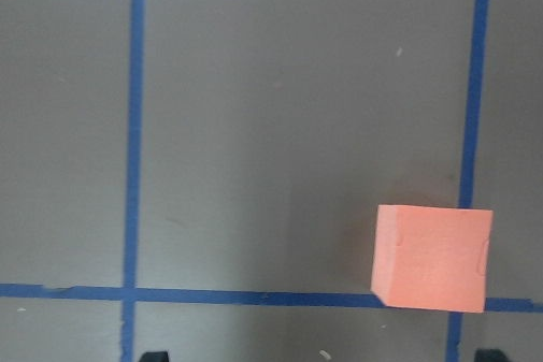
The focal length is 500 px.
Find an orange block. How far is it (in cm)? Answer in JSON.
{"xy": [431, 250], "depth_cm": 30.7}
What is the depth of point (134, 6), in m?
0.359
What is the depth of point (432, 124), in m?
0.360
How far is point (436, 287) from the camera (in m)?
0.308
